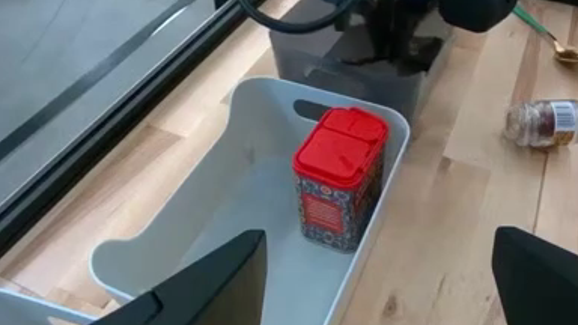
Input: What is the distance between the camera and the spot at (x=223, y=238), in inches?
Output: That's 14.8 inches.
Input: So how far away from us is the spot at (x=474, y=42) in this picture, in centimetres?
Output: It's about 53.7 centimetres away.
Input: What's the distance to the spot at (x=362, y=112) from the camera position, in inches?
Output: 13.2 inches.
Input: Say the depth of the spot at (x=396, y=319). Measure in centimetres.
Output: I'd estimate 32.5 centimetres.
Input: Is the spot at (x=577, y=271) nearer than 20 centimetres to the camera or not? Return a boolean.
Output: True
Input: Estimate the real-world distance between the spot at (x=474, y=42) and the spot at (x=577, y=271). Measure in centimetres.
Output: The distance is about 51.3 centimetres.
